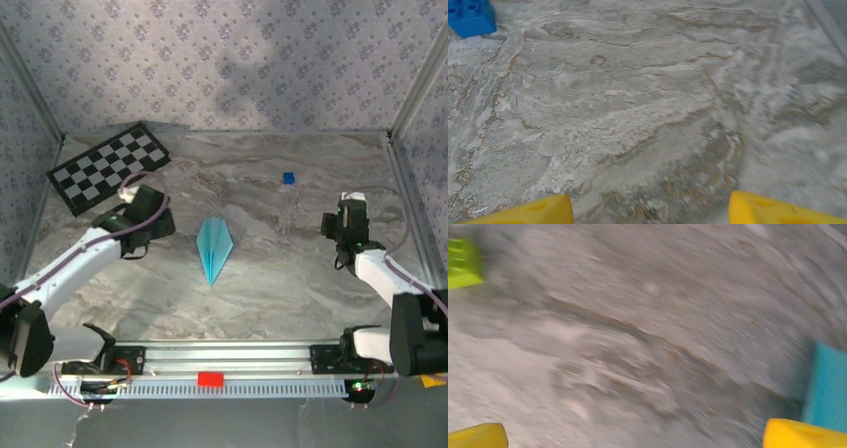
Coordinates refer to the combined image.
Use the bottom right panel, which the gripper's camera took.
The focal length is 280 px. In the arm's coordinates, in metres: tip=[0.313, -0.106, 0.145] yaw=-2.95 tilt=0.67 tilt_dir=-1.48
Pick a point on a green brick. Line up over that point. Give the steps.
Green brick: at (454, 263)
Going straight down, the gripper lands at: (620, 411)
Offset right in the image ≈ -0.130 m
Offset up in the image ≈ 0.112 m
Image right, in the arm's axes = (cos(yaw), sin(yaw)) = (cos(-2.95), sin(-2.95)) = (-0.982, -0.190)
Image up, in the arm's axes = (-sin(yaw), cos(yaw)) = (0.190, -0.982)
Move = offset right × image right + offset up × image up = -0.130 × (-0.982, -0.190) + 0.112 × (0.190, -0.982) = (0.149, -0.085) m
New position = tip + move = (0.313, -0.106) + (0.149, -0.085) = (0.462, -0.191) m
Distance to move = √(0.149² + (-0.085)²) = 0.172 m
Lined up to begin with (within 0.02 m)? 0.172 ≥ 0.02, so no
